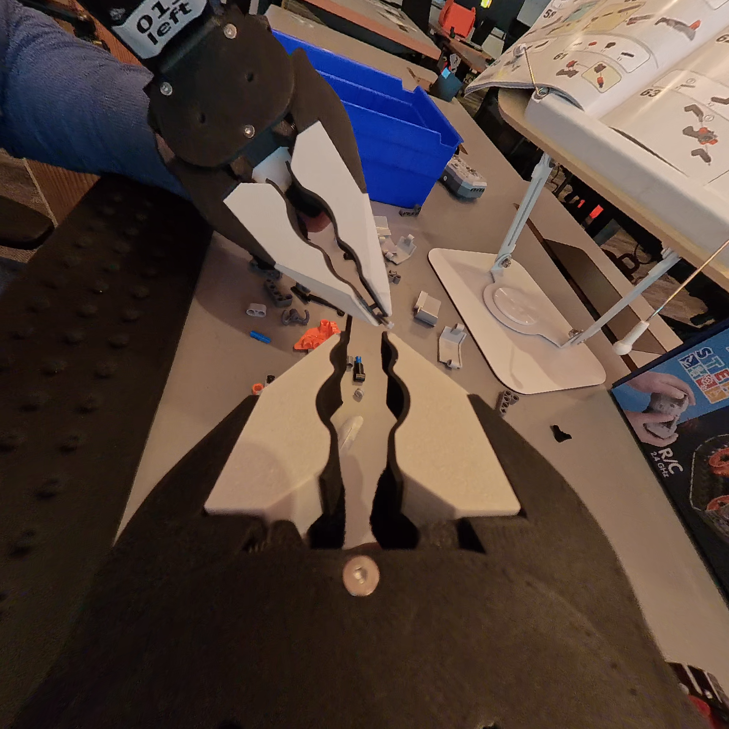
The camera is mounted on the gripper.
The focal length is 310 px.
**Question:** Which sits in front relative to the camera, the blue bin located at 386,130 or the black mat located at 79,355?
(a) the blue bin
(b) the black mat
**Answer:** (b) the black mat

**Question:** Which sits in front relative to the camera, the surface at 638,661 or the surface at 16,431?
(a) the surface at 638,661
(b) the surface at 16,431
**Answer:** (a) the surface at 638,661

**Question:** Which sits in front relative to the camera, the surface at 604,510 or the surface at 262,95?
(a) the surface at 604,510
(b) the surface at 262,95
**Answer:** (b) the surface at 262,95

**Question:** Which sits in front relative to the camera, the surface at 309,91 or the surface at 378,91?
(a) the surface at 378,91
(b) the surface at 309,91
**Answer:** (b) the surface at 309,91

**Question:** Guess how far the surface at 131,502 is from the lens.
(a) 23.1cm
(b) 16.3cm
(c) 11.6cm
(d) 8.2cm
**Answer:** (b) 16.3cm

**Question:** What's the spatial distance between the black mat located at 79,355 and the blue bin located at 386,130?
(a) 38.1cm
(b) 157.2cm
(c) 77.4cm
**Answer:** (a) 38.1cm

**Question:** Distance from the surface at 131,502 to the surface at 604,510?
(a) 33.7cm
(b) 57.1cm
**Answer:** (a) 33.7cm

